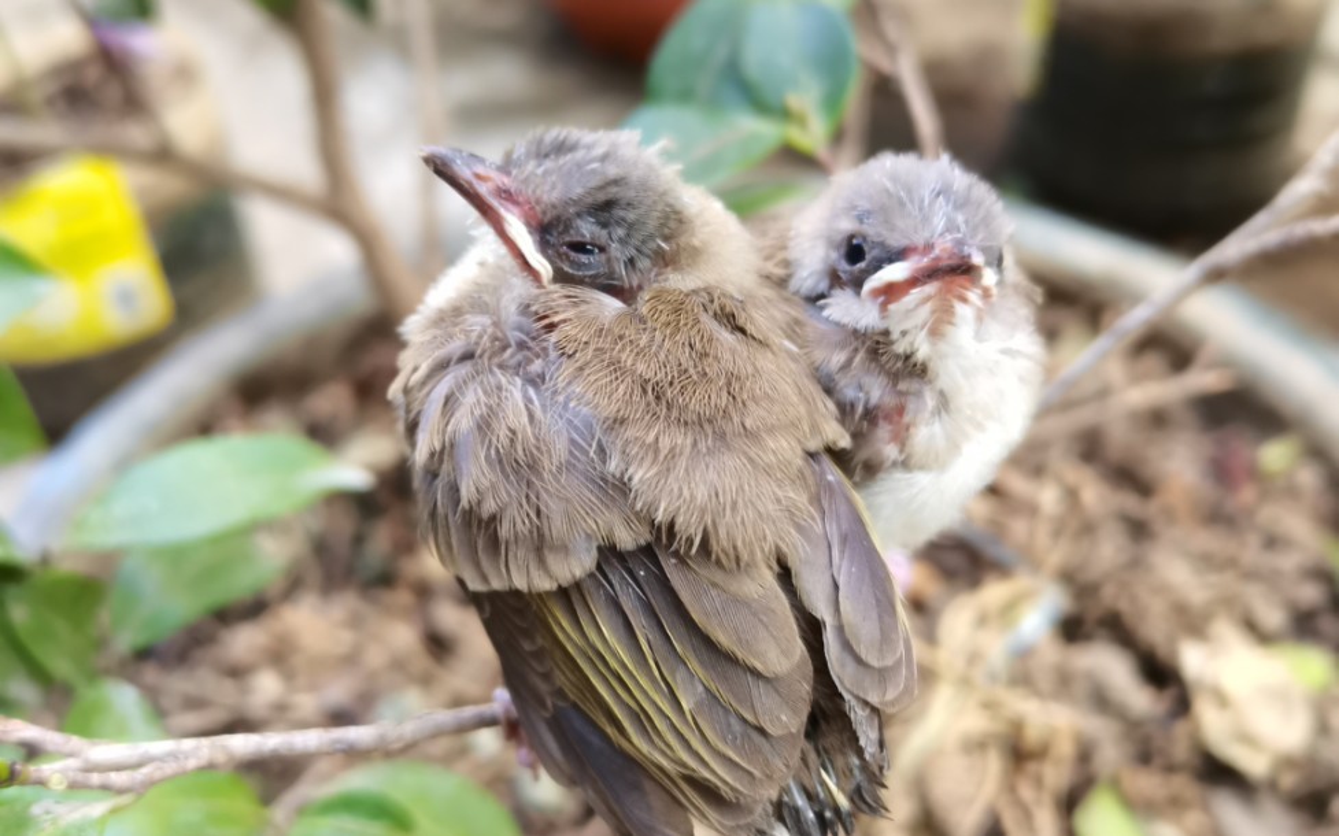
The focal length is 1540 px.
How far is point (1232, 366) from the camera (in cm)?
35.0
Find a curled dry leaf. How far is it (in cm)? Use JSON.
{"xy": [1247, 703], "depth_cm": 29.1}
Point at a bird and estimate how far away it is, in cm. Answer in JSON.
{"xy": [913, 333], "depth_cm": 22.0}
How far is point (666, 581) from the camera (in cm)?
20.1
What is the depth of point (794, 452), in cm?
20.9
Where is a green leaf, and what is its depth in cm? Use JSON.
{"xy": [211, 489], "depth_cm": 27.0}
